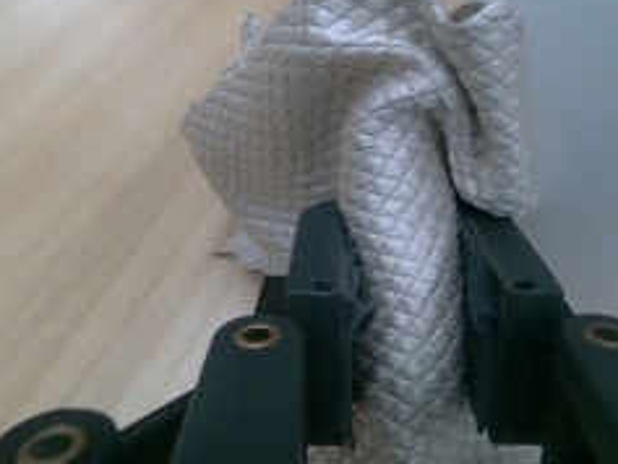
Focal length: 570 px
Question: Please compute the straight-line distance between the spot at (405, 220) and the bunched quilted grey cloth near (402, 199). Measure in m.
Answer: 0.003 metres.

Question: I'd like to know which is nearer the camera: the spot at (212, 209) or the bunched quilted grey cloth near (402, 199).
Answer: The bunched quilted grey cloth near (402, 199).

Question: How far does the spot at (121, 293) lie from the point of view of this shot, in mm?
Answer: 162 millimetres.

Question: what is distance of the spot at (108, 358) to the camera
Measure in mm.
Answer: 154 millimetres.

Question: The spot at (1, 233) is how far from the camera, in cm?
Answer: 17.1 centimetres.

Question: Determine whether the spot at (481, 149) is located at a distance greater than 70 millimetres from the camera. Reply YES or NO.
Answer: YES.

